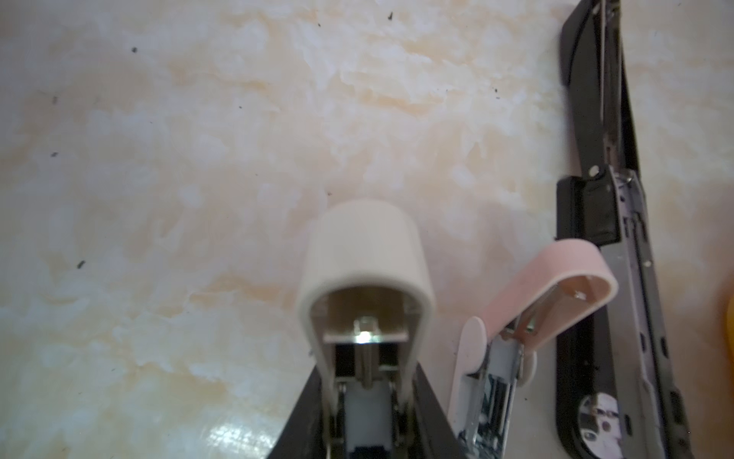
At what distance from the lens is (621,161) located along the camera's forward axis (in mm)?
150

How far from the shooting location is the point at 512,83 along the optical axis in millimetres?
194

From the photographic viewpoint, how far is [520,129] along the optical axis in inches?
7.23

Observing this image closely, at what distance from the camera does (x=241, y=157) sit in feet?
0.548

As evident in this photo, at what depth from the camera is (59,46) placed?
7.12 inches

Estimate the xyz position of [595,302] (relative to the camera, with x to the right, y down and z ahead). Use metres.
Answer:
(0.083, 0.024, 0.092)

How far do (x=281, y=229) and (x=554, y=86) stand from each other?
22.3 cm

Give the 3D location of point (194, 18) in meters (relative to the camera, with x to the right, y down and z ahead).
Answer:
(-0.129, -0.150, 0.194)

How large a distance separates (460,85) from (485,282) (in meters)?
0.135

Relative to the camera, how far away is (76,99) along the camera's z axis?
17.1 centimetres

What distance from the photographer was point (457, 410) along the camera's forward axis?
5.23 inches

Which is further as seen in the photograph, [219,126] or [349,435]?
[219,126]

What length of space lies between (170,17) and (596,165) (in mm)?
309

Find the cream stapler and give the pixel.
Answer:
(361,246)

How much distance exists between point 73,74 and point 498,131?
0.296 metres

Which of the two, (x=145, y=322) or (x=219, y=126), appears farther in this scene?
(x=219, y=126)

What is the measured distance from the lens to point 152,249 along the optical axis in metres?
0.149

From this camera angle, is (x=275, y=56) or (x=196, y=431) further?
(x=275, y=56)
